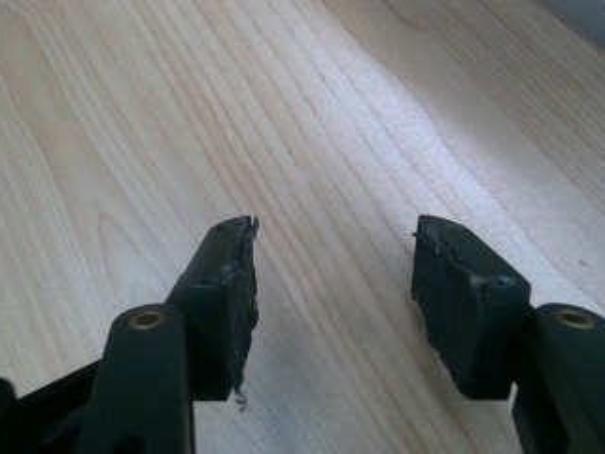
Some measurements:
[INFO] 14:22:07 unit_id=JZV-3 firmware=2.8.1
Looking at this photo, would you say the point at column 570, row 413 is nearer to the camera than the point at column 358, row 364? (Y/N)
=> Y.
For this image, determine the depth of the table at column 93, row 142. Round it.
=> Around 16 cm.
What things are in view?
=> A pair of black gripper fingers and a light wood-grain surface are in view.
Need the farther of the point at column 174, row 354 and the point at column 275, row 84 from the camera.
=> The point at column 275, row 84.
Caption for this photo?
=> Two worn black gripper fingers reach over a pale wood-grain surface.
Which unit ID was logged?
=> The logged unit ID is JZV-3.
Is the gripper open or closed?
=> The gripper is open.
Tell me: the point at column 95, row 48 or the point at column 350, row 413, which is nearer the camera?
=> The point at column 350, row 413.
